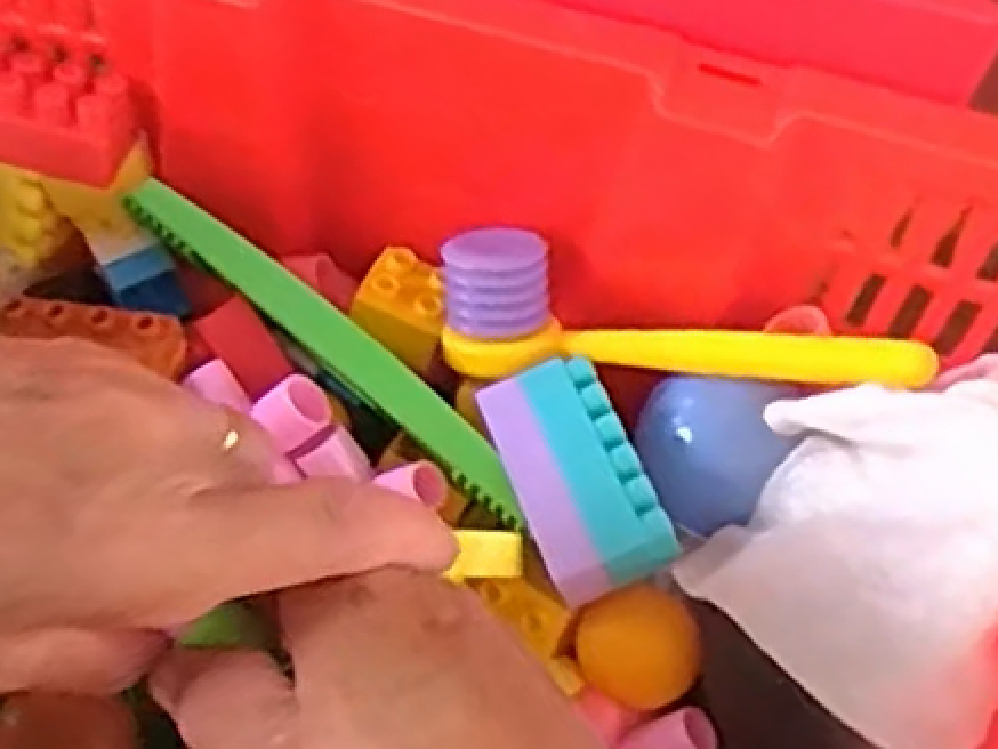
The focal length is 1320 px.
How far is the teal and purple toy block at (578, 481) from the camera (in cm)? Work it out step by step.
Endpoints: (527, 368), (626, 585)
Real span ≈ 7.3 cm
Span in the image = √((626 - 527)² + (585 - 368)²) = 239 px
Depth = focal length × real span / span in the image = 1320 × 7.3 / 239 = 40.3 cm
